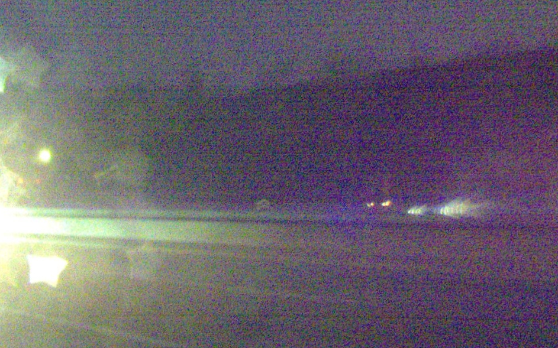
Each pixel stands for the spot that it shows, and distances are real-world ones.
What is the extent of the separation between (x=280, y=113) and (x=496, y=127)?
15117mm

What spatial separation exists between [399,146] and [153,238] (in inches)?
1119

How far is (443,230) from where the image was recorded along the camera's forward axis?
45.1ft

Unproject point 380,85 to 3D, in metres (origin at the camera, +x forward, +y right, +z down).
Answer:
(51.74, 8.05, -7.05)

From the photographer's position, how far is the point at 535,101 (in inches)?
1820

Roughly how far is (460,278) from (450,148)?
1224 inches

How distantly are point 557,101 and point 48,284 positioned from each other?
123 feet

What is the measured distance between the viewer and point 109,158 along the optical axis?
65066 mm

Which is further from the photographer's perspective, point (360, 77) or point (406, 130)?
point (360, 77)

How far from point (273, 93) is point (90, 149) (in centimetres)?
3050

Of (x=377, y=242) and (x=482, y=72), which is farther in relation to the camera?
(x=482, y=72)

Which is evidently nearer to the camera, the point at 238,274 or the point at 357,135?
the point at 238,274

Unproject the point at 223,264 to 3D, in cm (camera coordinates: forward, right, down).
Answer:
(1401, -132, 211)

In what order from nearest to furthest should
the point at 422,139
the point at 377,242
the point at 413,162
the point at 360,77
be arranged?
the point at 377,242
the point at 422,139
the point at 413,162
the point at 360,77

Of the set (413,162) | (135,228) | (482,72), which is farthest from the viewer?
(482,72)

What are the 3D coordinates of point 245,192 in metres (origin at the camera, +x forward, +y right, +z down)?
(49.05, -2.88, 1.53)

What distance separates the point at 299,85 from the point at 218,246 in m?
40.3

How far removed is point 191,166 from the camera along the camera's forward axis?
2232 inches

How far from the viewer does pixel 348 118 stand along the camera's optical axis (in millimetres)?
53169

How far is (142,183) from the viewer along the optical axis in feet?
188

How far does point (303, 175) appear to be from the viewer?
157ft

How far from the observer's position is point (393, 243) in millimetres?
14253

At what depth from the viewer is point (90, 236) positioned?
775 inches
